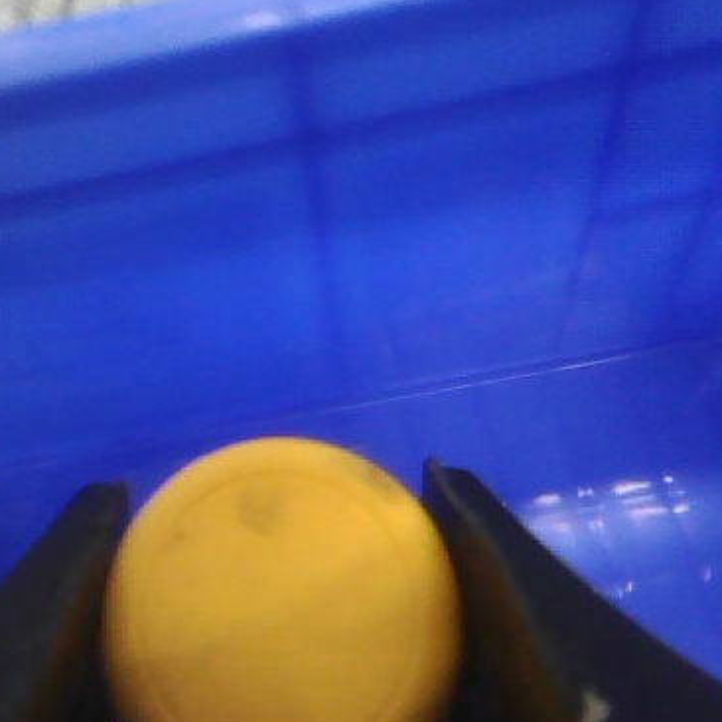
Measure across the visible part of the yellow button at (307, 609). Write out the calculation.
Actual size ≈ 3.6 cm
Endpoints: (105, 609), (456, 609)
Size in the image = 456 − 105 = 351 px
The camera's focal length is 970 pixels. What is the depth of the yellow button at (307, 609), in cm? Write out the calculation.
Depth = focal length × actual size / size in the image = 970 × 3.6 / 351 = 9.9 cm
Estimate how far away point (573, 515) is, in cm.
27.8
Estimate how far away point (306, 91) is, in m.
0.190
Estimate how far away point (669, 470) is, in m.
0.281
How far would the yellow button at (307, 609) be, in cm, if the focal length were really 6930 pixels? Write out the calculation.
Depth = focal length × actual size / size in the image = 6930 × 3.6 / 351 = 71.1 cm
